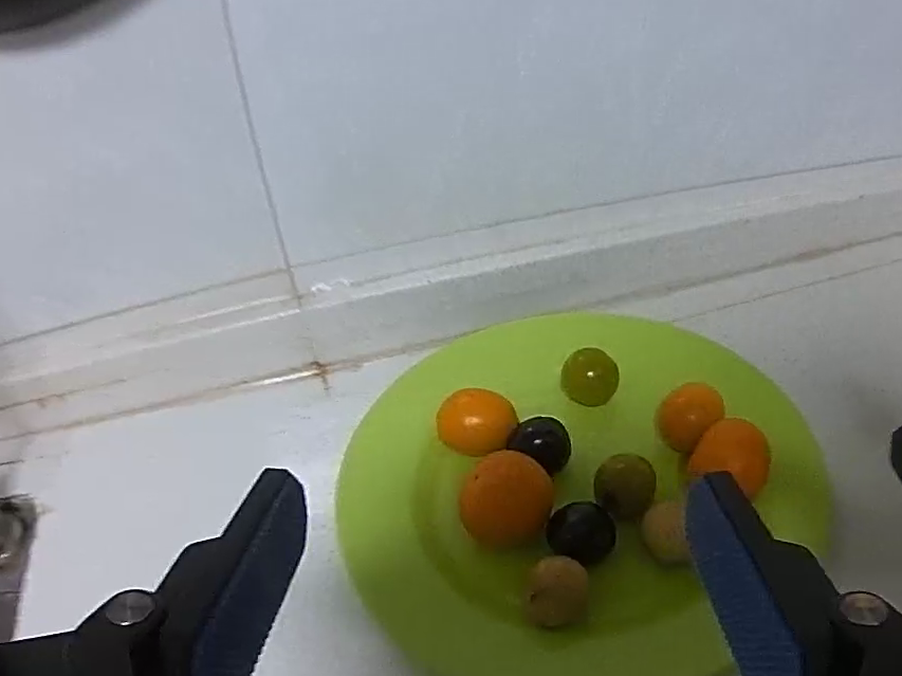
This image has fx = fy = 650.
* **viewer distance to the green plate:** 23.6 cm
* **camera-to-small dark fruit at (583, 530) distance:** 24.1 cm
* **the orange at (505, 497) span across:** 3.7 cm
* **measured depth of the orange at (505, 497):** 24.7 cm
